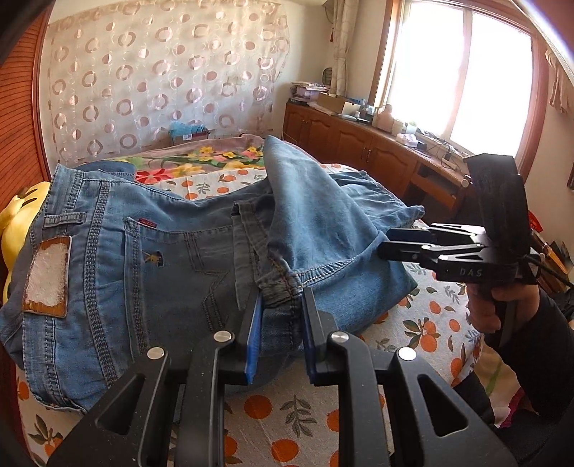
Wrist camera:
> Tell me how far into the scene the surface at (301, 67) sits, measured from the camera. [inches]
66.6 inches
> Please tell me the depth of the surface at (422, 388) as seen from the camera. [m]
0.050 metres
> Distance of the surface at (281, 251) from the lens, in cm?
12.4 centimetres
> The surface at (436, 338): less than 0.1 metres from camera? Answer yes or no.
no
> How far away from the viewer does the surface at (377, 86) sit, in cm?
143.3 centimetres
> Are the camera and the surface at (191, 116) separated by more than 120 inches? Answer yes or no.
no
